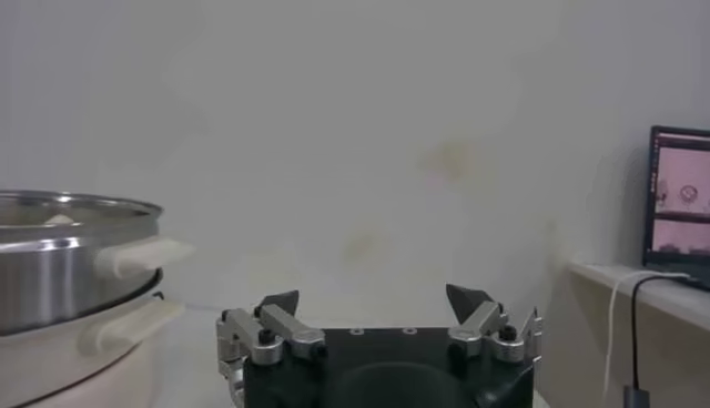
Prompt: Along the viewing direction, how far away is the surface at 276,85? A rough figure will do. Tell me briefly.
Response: Roughly 67 cm.

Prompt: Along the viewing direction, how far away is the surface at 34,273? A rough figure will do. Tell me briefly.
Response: Roughly 25 cm.

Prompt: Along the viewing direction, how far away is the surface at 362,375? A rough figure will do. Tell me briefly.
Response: Roughly 13 cm.

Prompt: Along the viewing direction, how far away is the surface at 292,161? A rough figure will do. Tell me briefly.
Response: Roughly 68 cm.

